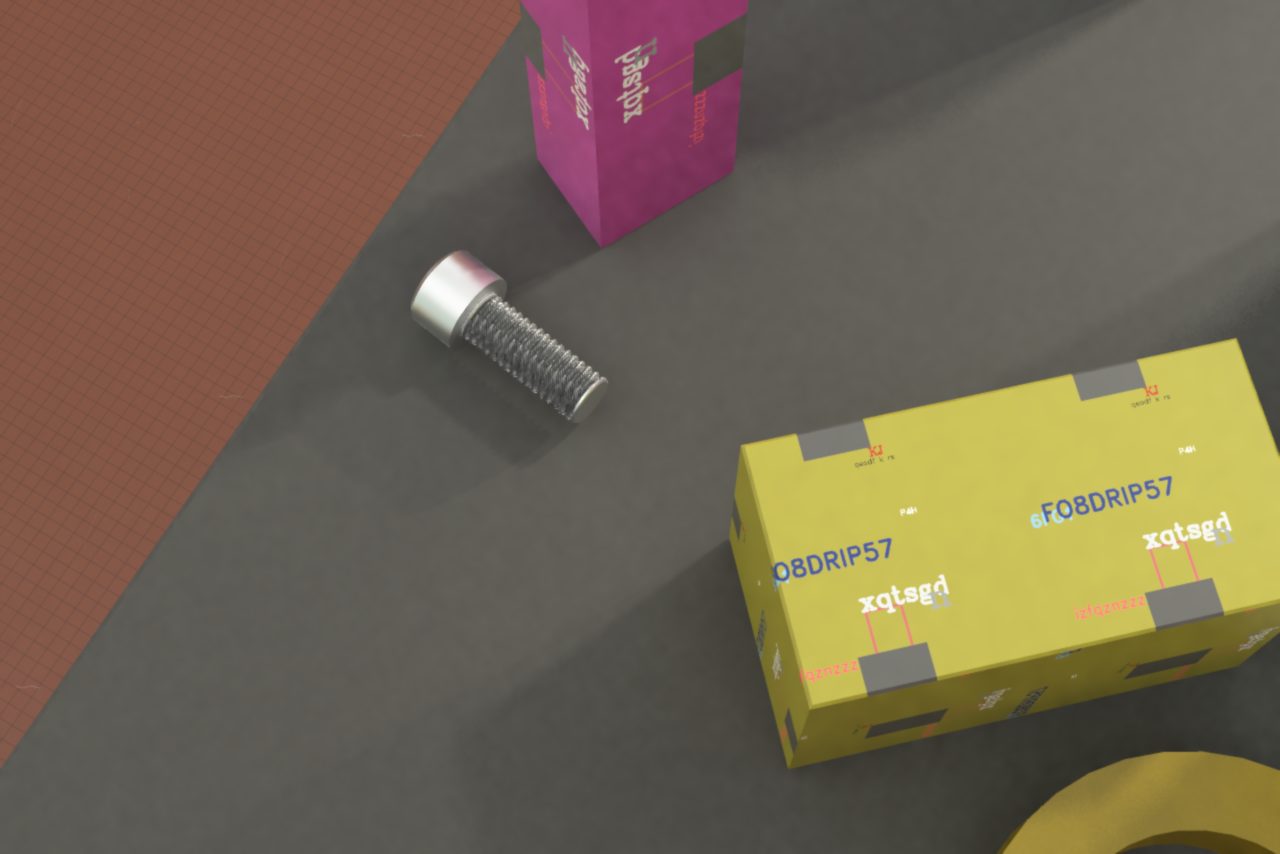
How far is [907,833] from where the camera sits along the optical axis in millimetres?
504

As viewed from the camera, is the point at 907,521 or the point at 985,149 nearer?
the point at 907,521

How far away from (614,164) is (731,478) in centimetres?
9.4

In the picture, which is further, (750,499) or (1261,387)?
(1261,387)

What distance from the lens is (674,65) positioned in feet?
1.618

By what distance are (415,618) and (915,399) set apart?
15.4cm

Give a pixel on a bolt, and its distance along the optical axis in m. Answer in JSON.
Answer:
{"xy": [502, 333], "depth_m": 0.535}

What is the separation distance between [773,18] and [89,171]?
85.4 centimetres

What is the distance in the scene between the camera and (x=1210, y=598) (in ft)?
1.468

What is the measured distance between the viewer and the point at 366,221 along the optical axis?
131.6cm

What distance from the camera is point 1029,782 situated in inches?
20.03

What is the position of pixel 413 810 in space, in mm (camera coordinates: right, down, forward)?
(-60, 102, 507)

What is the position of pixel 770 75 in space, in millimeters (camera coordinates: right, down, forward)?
(40, -107, 585)

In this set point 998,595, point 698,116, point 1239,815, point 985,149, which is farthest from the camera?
point 985,149

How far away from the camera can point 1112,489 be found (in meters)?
0.457

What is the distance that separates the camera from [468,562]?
53.1 cm

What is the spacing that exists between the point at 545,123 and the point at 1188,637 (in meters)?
0.224

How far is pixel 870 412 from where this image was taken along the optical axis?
0.546 m
